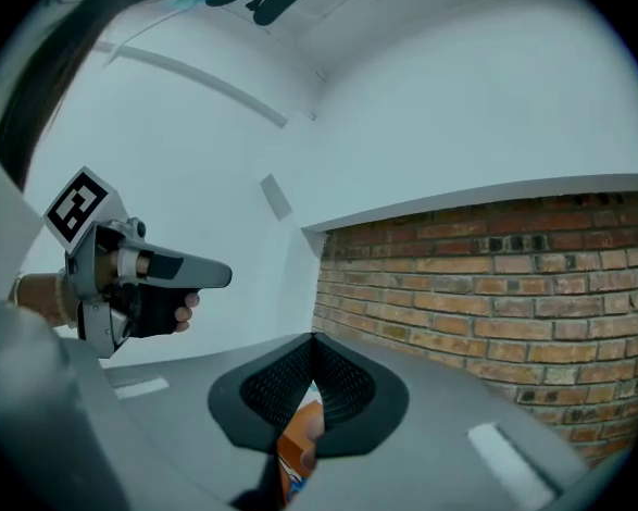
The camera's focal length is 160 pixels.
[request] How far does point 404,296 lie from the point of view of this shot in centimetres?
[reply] 51.5
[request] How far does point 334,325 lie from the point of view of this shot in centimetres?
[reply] 69.9
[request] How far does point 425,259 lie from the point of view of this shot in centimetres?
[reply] 49.2
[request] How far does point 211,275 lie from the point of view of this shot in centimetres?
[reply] 13.9
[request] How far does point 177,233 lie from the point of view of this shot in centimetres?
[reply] 56.9
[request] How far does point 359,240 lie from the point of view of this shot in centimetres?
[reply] 71.4
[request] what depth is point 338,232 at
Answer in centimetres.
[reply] 82.0
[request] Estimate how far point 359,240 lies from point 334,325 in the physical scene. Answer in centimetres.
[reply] 39.6
